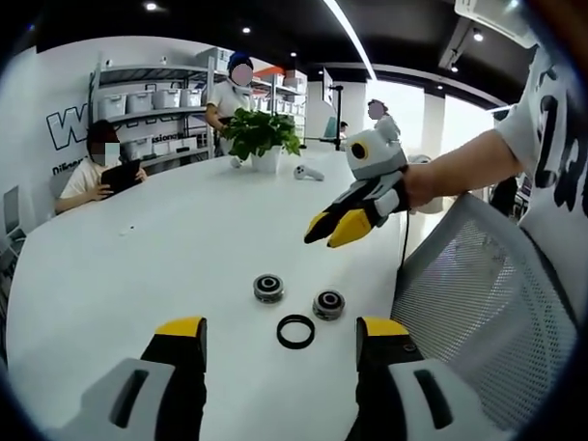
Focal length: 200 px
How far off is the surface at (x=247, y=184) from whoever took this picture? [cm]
Around 76.0 cm.

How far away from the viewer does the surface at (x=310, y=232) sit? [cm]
Roughly 24.4 cm from the viewpoint.

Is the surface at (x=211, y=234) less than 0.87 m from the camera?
yes

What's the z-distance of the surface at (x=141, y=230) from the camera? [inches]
Its depth is about 16.5 in.

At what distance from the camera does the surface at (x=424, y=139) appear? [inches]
I'd say 159.7 in.

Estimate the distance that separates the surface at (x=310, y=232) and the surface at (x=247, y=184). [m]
About 0.572 m apart.

